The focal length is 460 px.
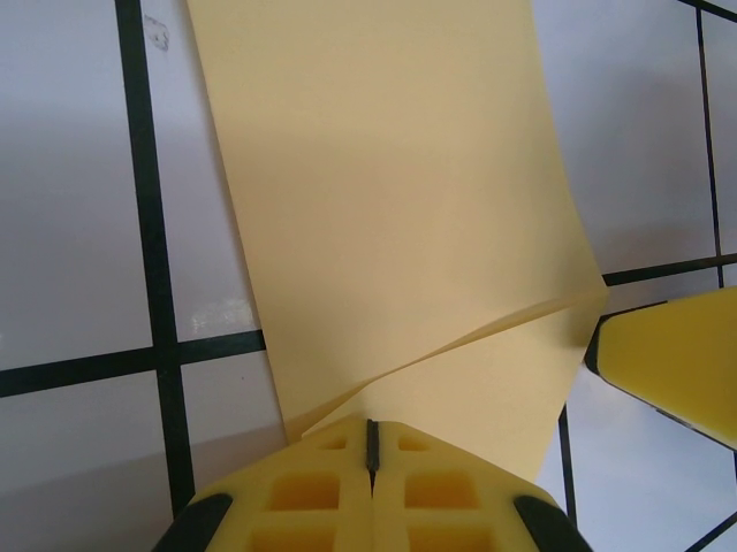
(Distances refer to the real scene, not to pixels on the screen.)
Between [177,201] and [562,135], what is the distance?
4.25 inches

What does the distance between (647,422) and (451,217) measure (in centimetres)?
10.3

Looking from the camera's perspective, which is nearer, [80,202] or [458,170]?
[80,202]

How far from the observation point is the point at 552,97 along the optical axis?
0.13 metres

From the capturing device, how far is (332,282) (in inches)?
3.70

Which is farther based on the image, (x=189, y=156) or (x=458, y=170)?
(x=458, y=170)

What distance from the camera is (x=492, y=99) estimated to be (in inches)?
4.65

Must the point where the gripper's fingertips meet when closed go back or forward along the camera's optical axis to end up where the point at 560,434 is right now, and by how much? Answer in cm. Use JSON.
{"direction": "forward", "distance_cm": 3.4}

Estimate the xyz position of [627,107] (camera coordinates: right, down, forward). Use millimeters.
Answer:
(86, -57, 149)

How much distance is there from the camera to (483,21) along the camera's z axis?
0.386 feet

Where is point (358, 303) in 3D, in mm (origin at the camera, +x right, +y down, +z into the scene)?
(-2, 5, 97)

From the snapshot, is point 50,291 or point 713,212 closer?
point 50,291

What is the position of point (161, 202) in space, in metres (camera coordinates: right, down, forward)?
(-0.035, -0.013, 0.079)

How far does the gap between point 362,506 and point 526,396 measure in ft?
0.24

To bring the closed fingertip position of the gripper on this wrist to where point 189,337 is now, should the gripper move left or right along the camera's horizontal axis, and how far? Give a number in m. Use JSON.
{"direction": "left", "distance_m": 0.033}

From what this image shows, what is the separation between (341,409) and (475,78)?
87 mm

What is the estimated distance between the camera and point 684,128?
166mm

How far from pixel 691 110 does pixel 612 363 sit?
0.396 ft

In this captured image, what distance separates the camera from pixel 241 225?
85 mm

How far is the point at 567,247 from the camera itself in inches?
5.16

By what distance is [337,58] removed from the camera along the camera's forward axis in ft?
0.32

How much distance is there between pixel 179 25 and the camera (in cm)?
8.1

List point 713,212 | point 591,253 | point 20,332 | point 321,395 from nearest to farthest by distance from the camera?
point 20,332 → point 321,395 → point 591,253 → point 713,212

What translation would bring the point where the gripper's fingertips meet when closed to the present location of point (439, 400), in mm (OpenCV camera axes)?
(16, -6, 13)

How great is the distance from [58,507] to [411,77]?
0.11m

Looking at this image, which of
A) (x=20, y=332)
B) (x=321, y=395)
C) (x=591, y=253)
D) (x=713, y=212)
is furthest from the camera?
(x=713, y=212)

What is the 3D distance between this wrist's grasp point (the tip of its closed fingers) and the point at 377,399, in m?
0.009
